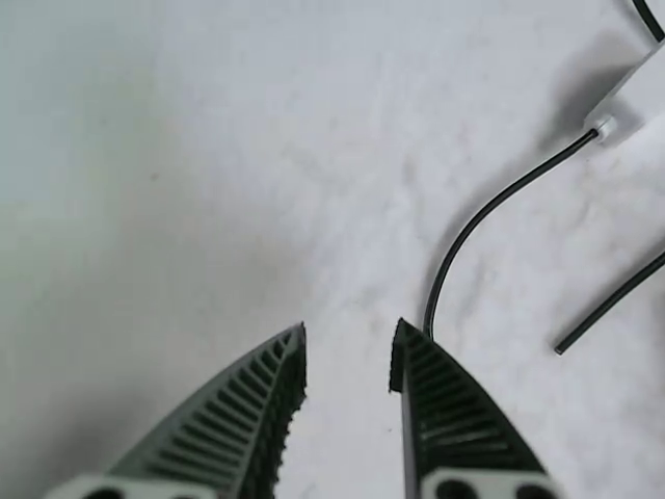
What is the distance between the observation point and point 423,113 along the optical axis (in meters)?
0.206

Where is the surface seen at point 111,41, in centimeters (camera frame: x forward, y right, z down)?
(21.9, -10.3, -9.8)

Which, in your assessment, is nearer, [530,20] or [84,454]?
[84,454]

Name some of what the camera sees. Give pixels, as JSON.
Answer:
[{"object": "thin black cable", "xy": [468, 234]}]

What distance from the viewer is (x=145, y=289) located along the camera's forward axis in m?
0.192

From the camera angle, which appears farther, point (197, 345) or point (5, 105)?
point (5, 105)

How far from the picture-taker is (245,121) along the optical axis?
0.208m

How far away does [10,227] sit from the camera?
20.0 centimetres

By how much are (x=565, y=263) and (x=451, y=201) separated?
0.168 feet

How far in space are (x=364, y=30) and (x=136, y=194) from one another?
12.6 cm

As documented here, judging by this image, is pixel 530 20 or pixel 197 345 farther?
pixel 530 20

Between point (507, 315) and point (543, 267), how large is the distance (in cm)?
2.5

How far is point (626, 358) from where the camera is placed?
0.180 metres

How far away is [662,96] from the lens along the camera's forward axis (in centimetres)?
17.5

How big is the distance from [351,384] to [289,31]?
0.159m

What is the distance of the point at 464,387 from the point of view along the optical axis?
101 mm

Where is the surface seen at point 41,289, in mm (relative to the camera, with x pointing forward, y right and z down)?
(193, -119, 16)

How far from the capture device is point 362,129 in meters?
0.205
